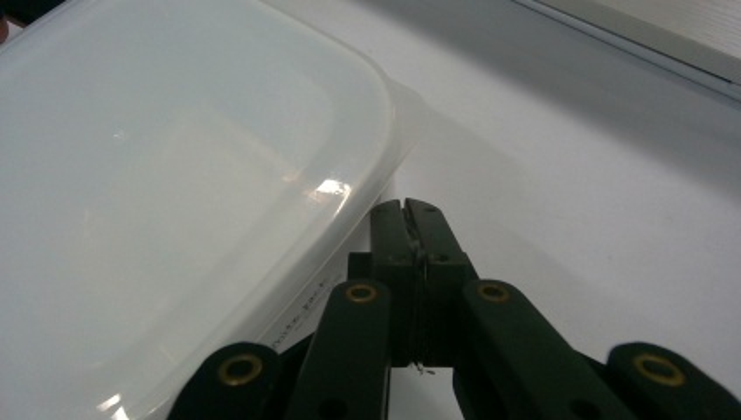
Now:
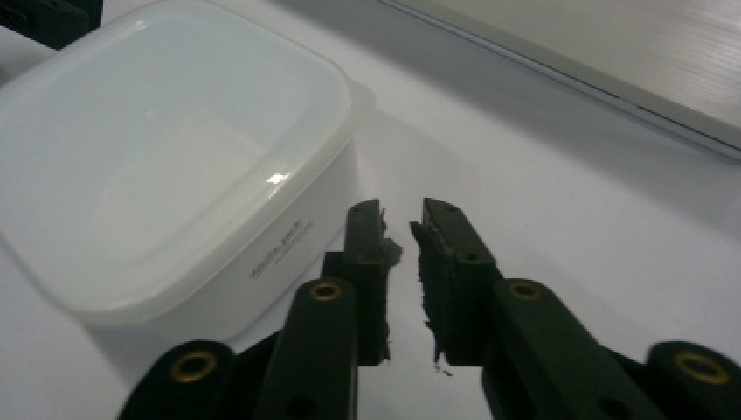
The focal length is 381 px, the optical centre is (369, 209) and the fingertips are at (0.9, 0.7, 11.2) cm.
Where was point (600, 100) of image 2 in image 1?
[707, 87]
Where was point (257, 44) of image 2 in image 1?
[270, 26]
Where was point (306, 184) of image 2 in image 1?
[351, 228]
